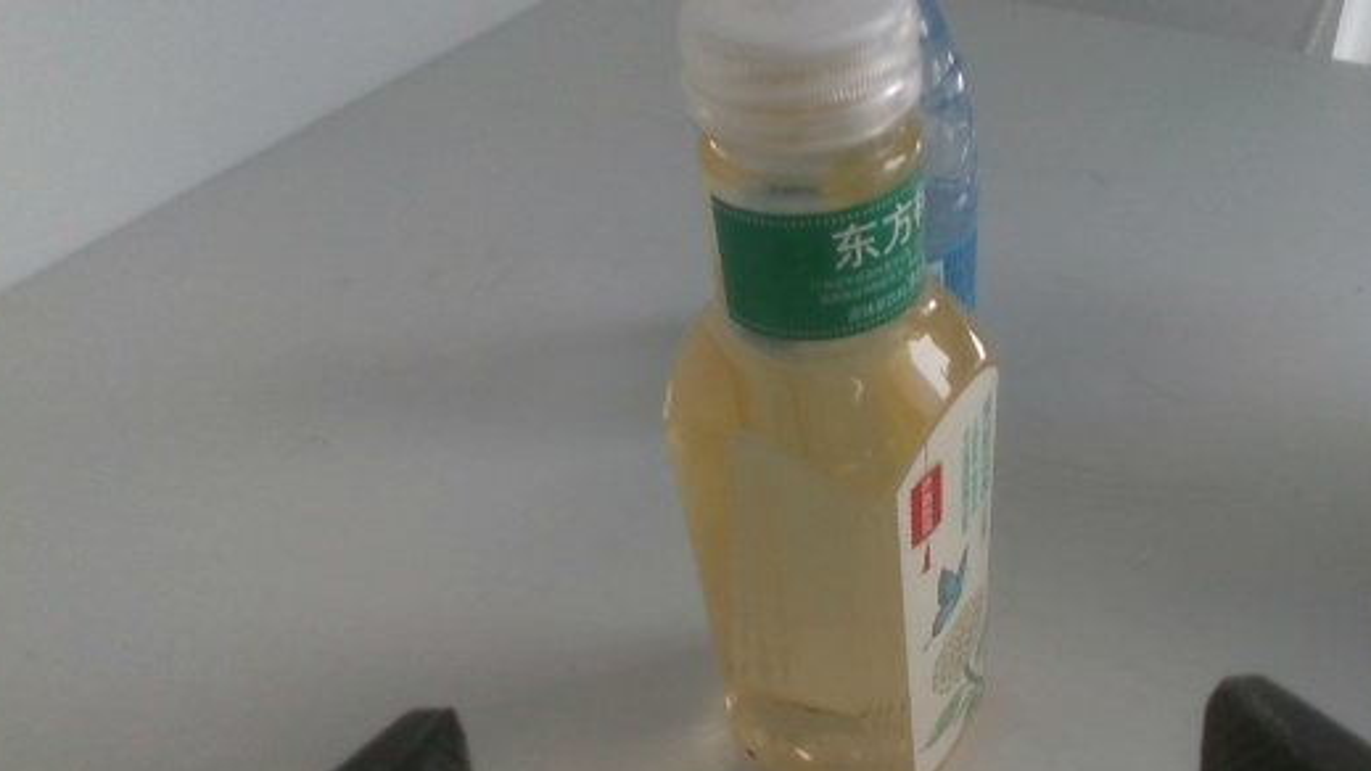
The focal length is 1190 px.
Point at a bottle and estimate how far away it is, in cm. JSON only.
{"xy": [828, 413], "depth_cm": 22.6}
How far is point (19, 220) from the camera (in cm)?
54.5
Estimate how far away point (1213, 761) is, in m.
0.115
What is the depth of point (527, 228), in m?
0.553
